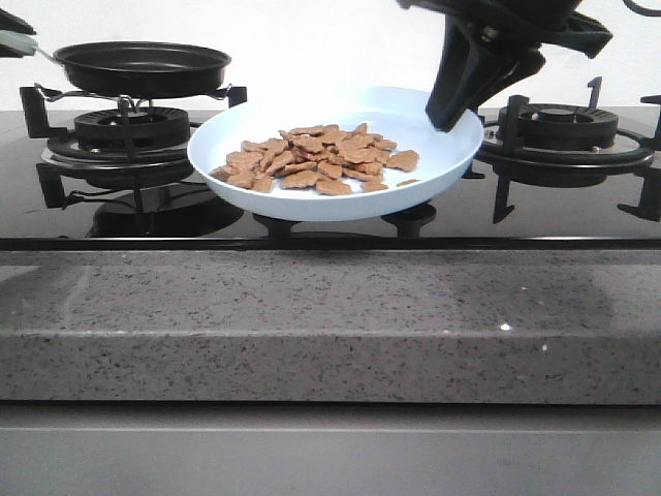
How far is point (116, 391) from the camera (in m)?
0.247
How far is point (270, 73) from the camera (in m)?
0.768
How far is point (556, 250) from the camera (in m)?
0.308
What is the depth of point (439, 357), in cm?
23.6
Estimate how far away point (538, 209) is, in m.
0.497
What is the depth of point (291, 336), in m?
0.234
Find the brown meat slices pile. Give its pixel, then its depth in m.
(347, 159), 0.300 m
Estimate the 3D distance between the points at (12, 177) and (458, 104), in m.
0.792
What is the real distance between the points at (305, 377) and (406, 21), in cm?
64.4
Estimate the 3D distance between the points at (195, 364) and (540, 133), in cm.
38.4
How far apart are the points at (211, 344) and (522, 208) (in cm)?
37.0
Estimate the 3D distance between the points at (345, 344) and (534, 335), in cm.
8.6
